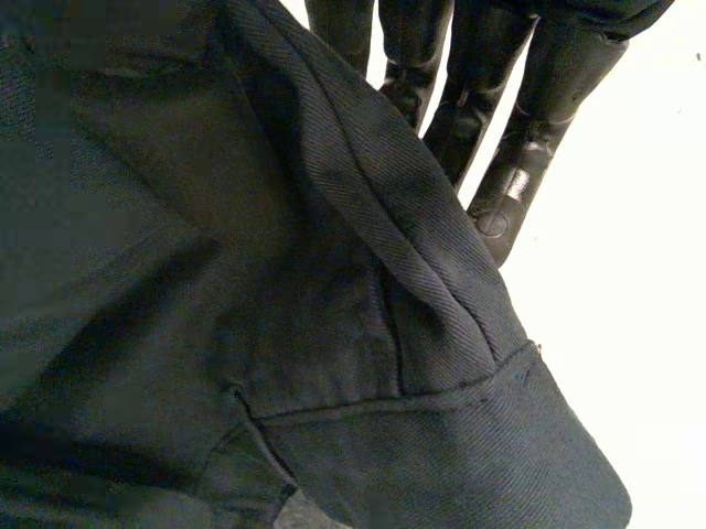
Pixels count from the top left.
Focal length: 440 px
[request] How far is it from the spot at column 616, row 351 over to the spot at column 688, row 155 (m)? Roughly is fine. Number only.
[reply] 0.25
[request] What's the z-distance of the spot at column 598, row 312 from the camera (m)? Roughly is fine. Number only.
[reply] 0.56
[request] does the spot at column 622, row 98 sit further than 0.41 m away from the lens
[reply] Yes
[request] Work out how far the spot at column 614, row 364 is from the camera's viewpoint. Use m. Roughly is fine. Number only.
[reply] 0.55
[request] The spot at column 702, row 306 and the spot at column 667, row 391: distance (m)? Roughly is fine. Number only.
[reply] 0.11
